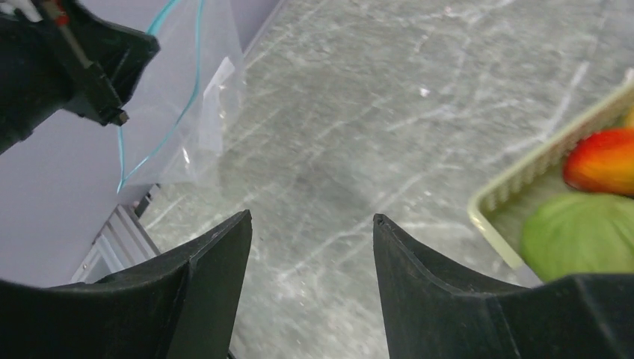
Operator: Need depth of pixel [537, 94] from the camera.
1) 1104 millimeters 2) 525 millimeters 3) 362 millimeters 4) 762 millimeters
Robot: 3
Operator: How long would a straight line from pixel [457, 261] to pixel [381, 154] be?
1) 101 millimeters 2) 158 millimeters
Robot: 2
Operator: Pixel [360, 22] to pixel [188, 174], how far?
1) 677 millimeters 2) 217 millimeters 3) 123 millimeters 4) 384 millimeters
Robot: 4
Operator: Pixel [360, 22] is how far from the camera?
1) 500 millimeters 2) 243 millimeters 3) 1031 millimeters 4) 118 millimeters
Robot: 1
Operator: Please tell me the depth of pixel [457, 261] as seen from the camera.
1) 350 millimeters 2) 202 millimeters 3) 67 millimeters 4) 117 millimeters
Robot: 1
Operator: How far into the scene is pixel [188, 174], counting from the camera?
1) 570 millimeters 2) 310 millimeters
Robot: 1
Operator: Please identify which of pixel [416, 194] and pixel [158, 330] is nearest the camera.
1) pixel [416, 194] 2) pixel [158, 330]
Robot: 2
